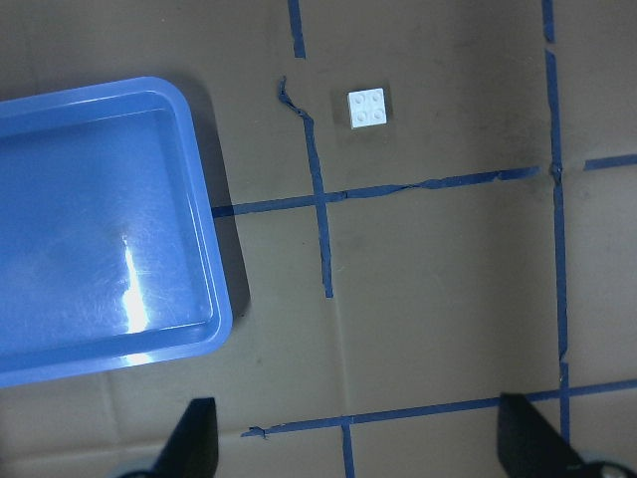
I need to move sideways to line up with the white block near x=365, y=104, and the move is 2.9 centimetres to the right.
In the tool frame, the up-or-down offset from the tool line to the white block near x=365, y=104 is 15.8 centimetres up.
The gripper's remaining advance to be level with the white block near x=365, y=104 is 28.2 centimetres.
